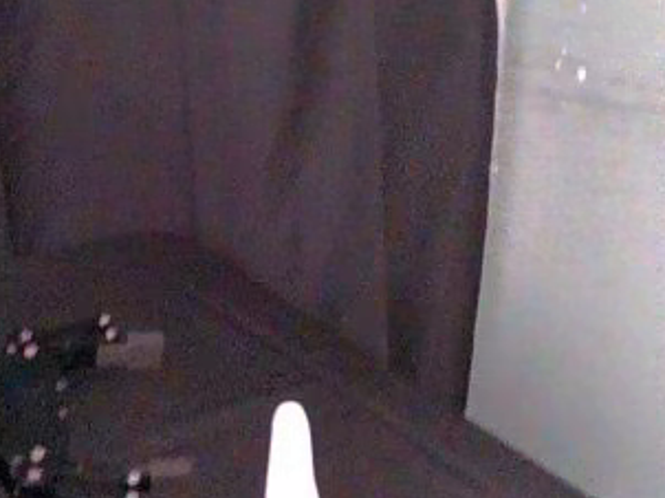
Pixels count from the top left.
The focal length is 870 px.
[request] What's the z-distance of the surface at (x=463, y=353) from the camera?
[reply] 0.966m
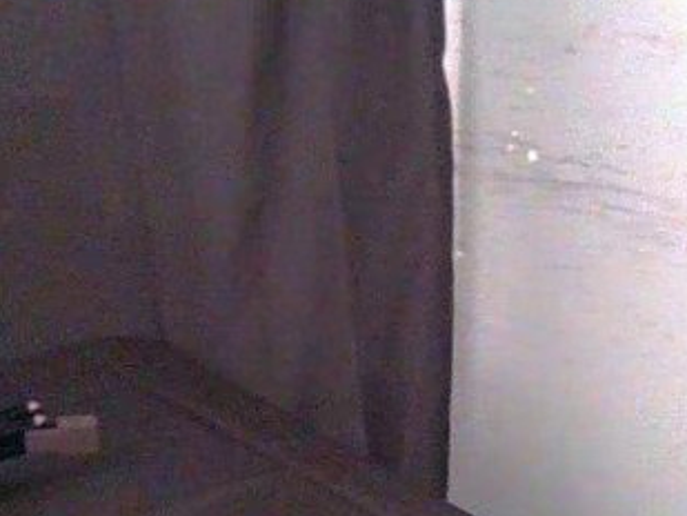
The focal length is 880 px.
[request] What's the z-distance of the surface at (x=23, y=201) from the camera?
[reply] 0.757m
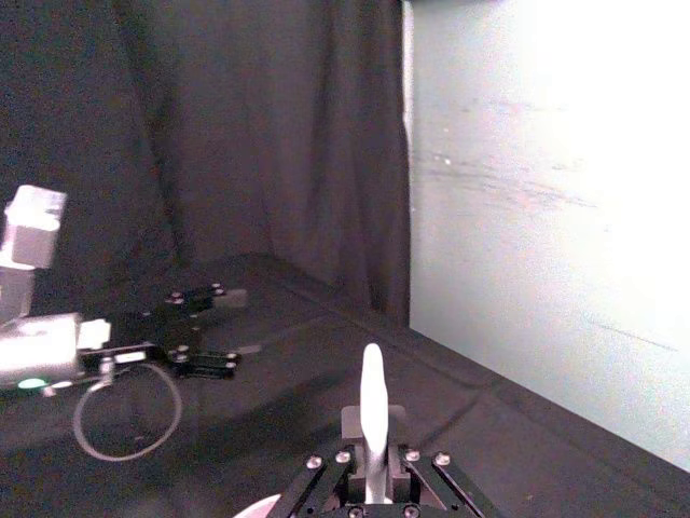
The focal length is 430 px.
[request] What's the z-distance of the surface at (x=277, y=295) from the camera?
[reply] 0.682m
